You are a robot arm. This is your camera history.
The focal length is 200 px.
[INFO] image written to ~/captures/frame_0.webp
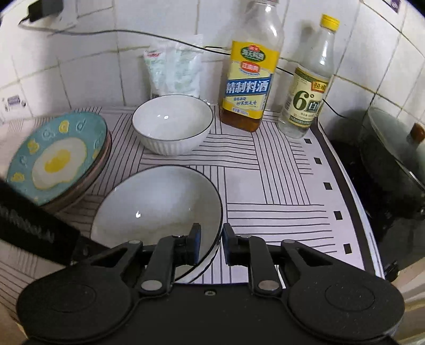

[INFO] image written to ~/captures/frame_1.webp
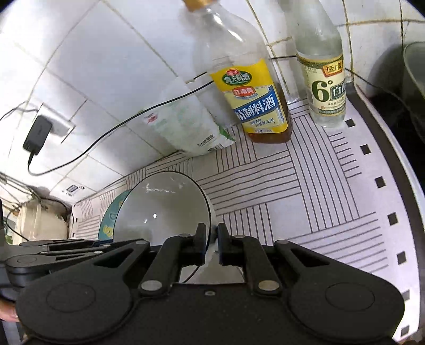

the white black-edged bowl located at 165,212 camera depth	175 millimetres
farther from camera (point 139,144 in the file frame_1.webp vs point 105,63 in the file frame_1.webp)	point 139,144 in the file frame_1.webp
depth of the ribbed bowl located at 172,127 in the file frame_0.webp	321 millimetres
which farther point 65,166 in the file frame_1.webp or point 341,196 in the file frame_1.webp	point 65,166 in the file frame_1.webp
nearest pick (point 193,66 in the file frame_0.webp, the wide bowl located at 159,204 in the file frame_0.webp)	the wide bowl located at 159,204 in the file frame_0.webp
